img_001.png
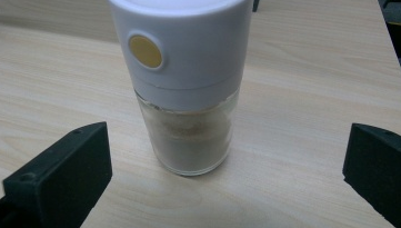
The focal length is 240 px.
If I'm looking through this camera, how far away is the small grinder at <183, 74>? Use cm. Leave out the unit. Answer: 11.7
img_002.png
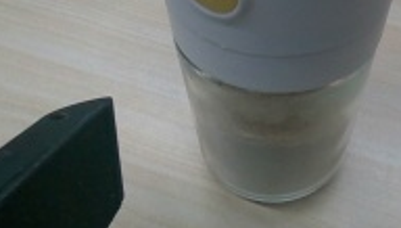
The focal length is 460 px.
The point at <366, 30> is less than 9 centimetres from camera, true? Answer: no
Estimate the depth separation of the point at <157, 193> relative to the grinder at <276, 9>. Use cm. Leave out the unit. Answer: 12.4
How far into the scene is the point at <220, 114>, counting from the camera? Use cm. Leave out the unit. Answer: 15.8
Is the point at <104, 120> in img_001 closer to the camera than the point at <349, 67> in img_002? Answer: no
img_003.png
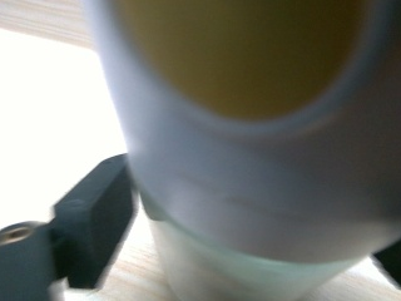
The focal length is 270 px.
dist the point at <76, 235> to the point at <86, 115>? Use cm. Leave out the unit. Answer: 16.6
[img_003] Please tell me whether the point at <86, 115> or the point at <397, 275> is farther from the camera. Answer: point at <86, 115>
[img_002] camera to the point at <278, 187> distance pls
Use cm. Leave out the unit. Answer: 19.3
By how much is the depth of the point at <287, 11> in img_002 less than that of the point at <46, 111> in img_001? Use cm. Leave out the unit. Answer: 16.0
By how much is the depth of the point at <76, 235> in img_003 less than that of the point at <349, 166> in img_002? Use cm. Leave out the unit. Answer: 15.7
